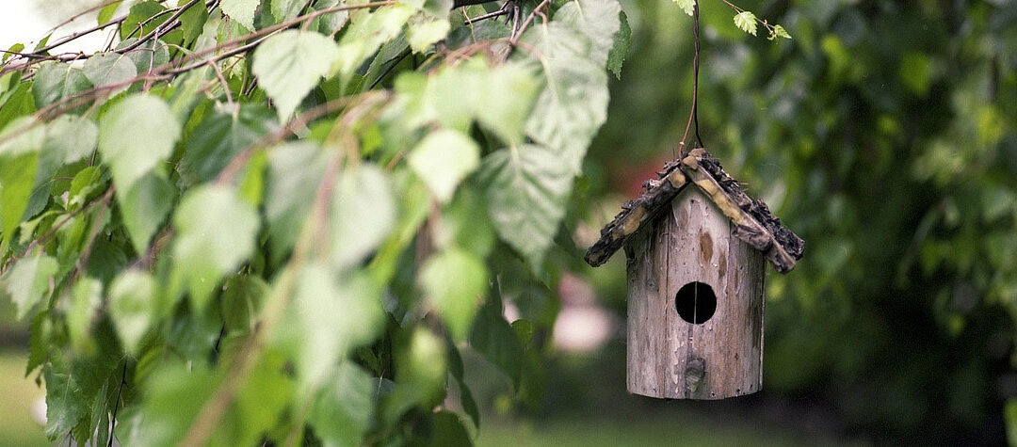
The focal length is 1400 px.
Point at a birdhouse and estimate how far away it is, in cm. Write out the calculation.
Pixel: (696, 279)
Edge pixels: (694, 397), (698, 150)
Size in the image = √((698 - 694)² + (397 - 150)²) = 247 px
True size ≈ 17.8 cm
Depth = focal length × true size / size in the image = 1400 × 17.8 / 247 = 100.9 cm
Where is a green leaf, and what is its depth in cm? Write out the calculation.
Pixel: (569, 96)
Edge pixels: (571, 28), (571, 173)
Size in the image = 173 - 28 = 145 px
True size ≈ 7.4 cm
Depth = focal length × true size / size in the image = 1400 × 7.4 / 145 = 71.4 cm
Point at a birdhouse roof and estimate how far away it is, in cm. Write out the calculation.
Pixel: (720, 195)
Edge pixels: (622, 205), (803, 242)
Size in the image = √((803 - 622)² + (242 - 205)²) = 185 px
True size ≈ 13.0 cm
Depth = focal length × true size / size in the image = 1400 × 13.0 / 185 = 98.4 cm
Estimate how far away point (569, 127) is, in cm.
70.7
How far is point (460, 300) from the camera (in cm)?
63.0
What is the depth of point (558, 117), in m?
0.71
